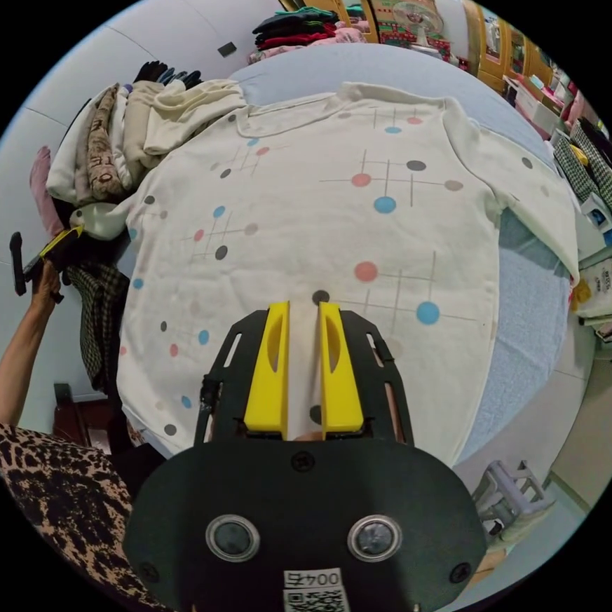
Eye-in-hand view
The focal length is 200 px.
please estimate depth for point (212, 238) 21.6 centimetres
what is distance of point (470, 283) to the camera 12.5 centimetres
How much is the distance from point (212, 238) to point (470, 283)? 27.0 centimetres
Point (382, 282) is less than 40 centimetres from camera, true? yes
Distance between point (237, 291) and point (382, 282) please 13.9 centimetres
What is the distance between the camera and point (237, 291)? 19.3 centimetres
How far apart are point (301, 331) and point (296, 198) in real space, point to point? 13.1 centimetres
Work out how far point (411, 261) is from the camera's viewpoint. 14.3 centimetres
